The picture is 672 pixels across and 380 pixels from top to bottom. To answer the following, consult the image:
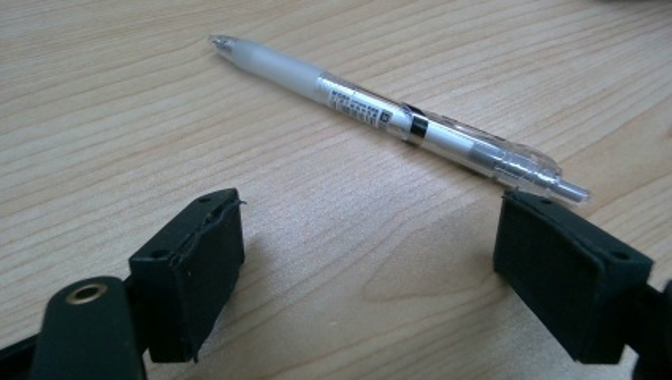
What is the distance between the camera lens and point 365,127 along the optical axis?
0.426 ft

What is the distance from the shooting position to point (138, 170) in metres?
0.12

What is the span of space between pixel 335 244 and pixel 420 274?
27 mm

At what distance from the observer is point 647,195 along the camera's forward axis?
0.12 metres

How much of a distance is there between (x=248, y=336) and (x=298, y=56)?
0.11 metres

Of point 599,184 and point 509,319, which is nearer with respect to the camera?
point 509,319

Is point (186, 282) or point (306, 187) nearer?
point (186, 282)

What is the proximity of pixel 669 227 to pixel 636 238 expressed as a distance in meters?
0.01

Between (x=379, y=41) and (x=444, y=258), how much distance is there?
10.0cm

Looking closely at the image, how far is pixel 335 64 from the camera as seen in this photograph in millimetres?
145

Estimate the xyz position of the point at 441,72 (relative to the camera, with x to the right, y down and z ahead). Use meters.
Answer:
(0.044, -0.050, 0.143)

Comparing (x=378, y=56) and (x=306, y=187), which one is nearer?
(x=306, y=187)

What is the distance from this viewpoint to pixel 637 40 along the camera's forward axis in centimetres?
15.3

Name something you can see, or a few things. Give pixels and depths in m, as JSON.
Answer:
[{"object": "pen", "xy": [389, 119], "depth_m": 0.122}]

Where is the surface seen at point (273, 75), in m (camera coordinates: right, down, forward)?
(-0.025, -0.045, 0.135)

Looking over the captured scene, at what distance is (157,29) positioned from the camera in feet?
0.51

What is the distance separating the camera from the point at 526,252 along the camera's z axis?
0.257ft

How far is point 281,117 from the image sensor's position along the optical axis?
132 mm
